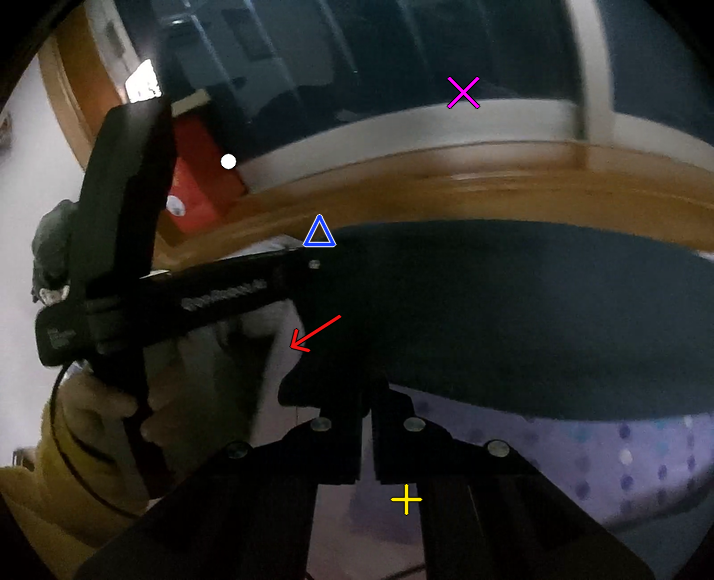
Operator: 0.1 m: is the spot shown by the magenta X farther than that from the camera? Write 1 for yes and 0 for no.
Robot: 1
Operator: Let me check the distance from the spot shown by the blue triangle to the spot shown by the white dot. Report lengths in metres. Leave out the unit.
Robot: 0.268
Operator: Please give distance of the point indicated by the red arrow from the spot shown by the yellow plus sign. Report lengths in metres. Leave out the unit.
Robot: 0.142
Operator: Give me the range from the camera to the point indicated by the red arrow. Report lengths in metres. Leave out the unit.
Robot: 0.213
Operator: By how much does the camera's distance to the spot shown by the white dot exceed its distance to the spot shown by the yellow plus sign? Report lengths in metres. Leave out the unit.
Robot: 0.269
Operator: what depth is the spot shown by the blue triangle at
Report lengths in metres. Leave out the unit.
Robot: 0.282
